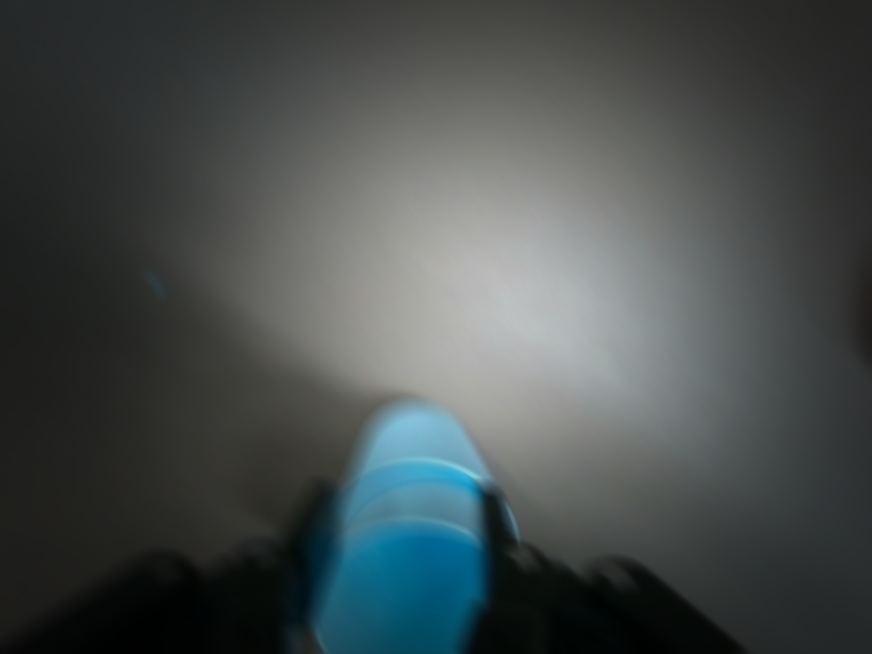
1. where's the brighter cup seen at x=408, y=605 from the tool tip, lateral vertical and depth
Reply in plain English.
Should be 0 millimetres to the right, 22 millimetres down and 3 millimetres back.
